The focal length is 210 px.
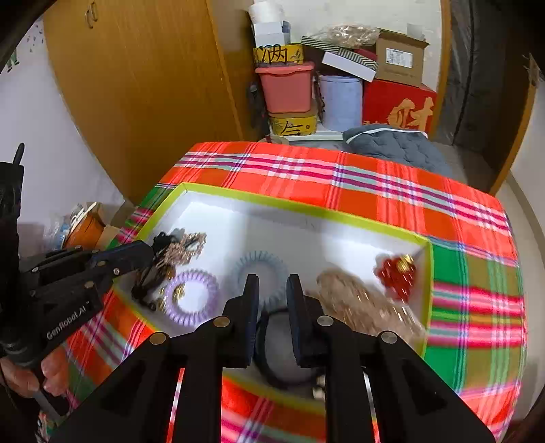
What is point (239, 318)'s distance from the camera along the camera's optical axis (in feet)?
0.274

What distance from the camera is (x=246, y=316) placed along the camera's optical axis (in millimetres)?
85

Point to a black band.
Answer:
(273, 361)

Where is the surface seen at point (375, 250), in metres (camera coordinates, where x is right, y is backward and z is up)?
(0.099, -0.183, -0.021)

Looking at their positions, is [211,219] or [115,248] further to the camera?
[211,219]

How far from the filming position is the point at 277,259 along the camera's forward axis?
0.195 m

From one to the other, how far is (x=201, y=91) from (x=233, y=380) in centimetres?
67.4

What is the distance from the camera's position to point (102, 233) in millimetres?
667

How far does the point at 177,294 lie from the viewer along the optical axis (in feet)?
0.600

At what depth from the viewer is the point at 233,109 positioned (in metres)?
0.565

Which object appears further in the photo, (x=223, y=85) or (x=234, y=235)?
(x=223, y=85)

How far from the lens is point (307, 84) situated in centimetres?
67.0

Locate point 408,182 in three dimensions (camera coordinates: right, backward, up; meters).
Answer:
(0.185, -0.234, 0.062)

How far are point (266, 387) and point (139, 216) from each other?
0.276 m

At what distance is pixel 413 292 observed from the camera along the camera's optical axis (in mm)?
146

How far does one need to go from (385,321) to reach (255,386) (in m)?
0.092

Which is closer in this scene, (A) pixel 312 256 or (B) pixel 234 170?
(A) pixel 312 256

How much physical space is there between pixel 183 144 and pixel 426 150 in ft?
2.994
